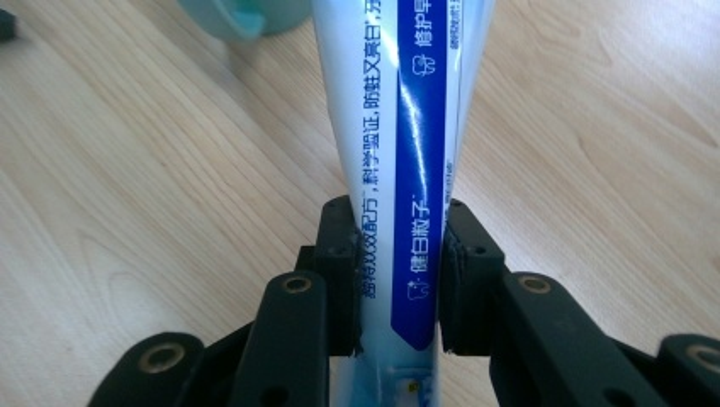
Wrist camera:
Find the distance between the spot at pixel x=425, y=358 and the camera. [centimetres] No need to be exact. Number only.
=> 8
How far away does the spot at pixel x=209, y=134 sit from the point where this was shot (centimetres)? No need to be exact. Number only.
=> 21
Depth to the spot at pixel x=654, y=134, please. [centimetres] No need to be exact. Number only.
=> 21
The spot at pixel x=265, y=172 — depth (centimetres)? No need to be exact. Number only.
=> 21
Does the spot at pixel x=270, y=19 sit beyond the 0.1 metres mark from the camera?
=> yes
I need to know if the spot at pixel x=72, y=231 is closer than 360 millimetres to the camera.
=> yes
